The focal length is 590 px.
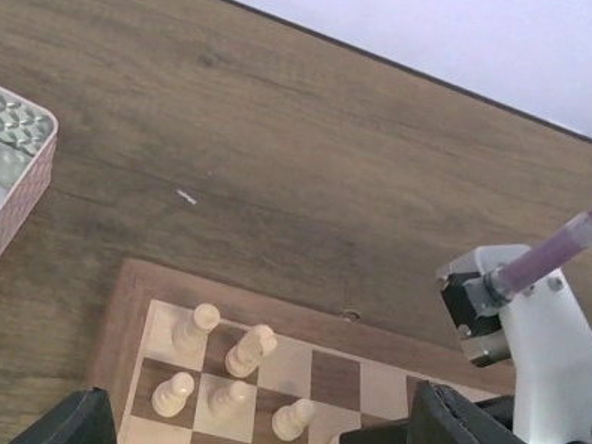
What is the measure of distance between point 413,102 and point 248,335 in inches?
14.03

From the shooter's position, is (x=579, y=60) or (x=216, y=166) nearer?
(x=216, y=166)

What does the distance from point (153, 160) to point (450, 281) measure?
0.24m

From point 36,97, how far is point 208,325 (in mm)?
214

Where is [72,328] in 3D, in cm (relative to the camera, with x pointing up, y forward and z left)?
(-5.7, 30.8, 12.0)

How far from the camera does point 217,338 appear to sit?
1.029 feet

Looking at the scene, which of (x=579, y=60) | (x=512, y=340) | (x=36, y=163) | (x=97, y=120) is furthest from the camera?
(x=579, y=60)

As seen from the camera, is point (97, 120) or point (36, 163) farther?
point (97, 120)

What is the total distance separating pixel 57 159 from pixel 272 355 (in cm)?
18.3

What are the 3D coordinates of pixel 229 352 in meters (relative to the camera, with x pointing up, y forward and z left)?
(-0.068, 0.305, 0.035)

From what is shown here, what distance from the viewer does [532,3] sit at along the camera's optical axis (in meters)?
0.58

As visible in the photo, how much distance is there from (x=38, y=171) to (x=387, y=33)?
414mm

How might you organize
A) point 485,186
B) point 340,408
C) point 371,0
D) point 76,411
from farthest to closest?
1. point 371,0
2. point 485,186
3. point 340,408
4. point 76,411

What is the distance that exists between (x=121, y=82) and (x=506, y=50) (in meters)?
0.41

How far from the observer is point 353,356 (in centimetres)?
34.5

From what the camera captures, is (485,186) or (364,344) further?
(485,186)

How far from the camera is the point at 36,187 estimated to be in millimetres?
323

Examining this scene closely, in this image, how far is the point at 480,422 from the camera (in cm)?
7.8

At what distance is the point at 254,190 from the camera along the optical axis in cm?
42.0

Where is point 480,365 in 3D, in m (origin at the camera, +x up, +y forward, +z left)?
(-0.053, 0.222, -0.068)

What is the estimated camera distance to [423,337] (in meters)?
0.41

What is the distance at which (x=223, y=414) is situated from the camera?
28.6cm

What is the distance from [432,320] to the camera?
1.381ft
